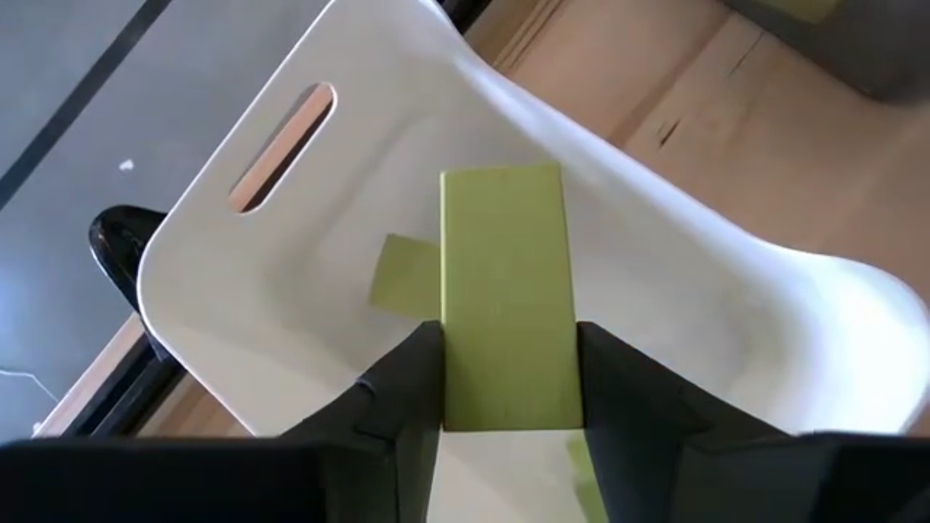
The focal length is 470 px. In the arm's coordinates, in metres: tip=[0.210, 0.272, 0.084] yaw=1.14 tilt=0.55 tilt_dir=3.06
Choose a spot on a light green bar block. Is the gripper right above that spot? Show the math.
Light green bar block: at (509, 307)
Where the gripper would land: (511, 347)
Offset right in the picture ≈ 0.002 m
Offset up in the picture ≈ 0.008 m
Picture right, in the arm's axes = (cos(yaw), sin(yaw)) = (cos(1.14), sin(1.14)) = (0.418, 0.909)
Picture up, in the arm's axes = (-sin(yaw), cos(yaw)) = (-0.909, 0.418)
Move = offset right × picture right + offset up × picture up = 0.002 × (0.418, 0.909) + 0.008 × (-0.909, 0.418) = (-0.006, 0.005) m
Target = tip + move = (0.210, 0.272) + (-0.006, 0.005) = (0.204, 0.277) m
Distance to move = √((-0.006)² + 0.005²) = 0.008 m
Lined up (within 0.02 m)? 0.008 < 0.02, so yes
